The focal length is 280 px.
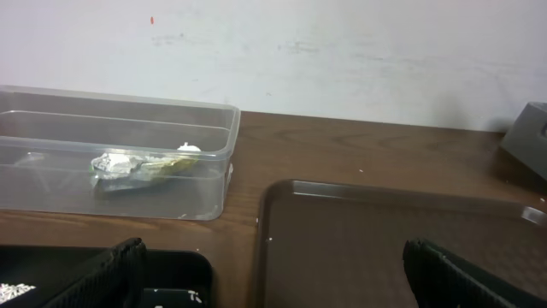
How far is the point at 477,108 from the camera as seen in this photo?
646 mm

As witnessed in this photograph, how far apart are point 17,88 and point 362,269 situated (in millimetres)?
480

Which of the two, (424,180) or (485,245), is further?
(424,180)

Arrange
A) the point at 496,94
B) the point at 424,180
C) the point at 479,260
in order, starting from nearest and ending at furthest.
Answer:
1. the point at 479,260
2. the point at 424,180
3. the point at 496,94

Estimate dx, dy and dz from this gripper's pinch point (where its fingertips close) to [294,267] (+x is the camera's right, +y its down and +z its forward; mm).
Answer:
(20, 81, 188)

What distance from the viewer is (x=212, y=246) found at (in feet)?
0.97

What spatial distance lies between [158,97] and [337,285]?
0.51m

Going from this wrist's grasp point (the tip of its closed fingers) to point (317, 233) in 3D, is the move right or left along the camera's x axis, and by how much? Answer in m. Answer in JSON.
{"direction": "right", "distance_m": 0.050}

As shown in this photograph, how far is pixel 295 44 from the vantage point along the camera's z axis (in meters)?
0.55

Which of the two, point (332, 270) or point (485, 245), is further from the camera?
point (485, 245)

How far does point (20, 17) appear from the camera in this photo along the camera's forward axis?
0.50 m

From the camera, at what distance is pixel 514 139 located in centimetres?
56.4

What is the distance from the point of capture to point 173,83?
0.58m

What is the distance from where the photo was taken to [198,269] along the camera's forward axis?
0.783 feet

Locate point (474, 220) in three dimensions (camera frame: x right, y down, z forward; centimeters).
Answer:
(27.2, 9.0, 37.6)

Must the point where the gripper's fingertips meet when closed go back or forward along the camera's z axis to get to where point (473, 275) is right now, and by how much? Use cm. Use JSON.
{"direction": "back", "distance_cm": 2.9}

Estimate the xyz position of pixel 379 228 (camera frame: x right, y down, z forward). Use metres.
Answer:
(0.130, 0.092, 0.345)

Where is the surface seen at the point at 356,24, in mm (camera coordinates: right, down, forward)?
(158, -255, 541)

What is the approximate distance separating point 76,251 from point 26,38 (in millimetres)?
513

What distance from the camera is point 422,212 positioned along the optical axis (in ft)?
1.24

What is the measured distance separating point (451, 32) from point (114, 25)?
663mm

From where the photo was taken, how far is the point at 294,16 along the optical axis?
528 millimetres

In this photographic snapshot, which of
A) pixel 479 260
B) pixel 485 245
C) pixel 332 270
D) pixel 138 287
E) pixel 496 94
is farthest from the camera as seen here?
pixel 496 94

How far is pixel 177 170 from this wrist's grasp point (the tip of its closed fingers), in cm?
20.9

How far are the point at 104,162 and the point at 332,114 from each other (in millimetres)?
481

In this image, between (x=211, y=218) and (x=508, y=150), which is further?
(x=508, y=150)

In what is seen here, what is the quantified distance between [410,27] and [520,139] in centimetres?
31.4
